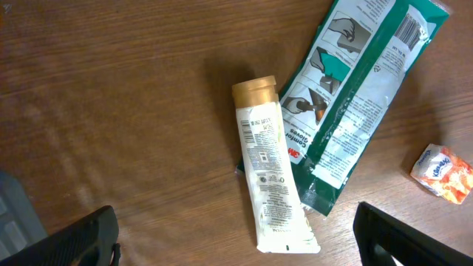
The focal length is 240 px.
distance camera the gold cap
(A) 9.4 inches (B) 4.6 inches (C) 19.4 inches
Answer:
(A) 9.4 inches
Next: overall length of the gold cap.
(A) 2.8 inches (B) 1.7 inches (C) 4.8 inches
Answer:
(B) 1.7 inches
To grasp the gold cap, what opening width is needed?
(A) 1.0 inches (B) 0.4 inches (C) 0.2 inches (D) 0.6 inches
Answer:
(A) 1.0 inches
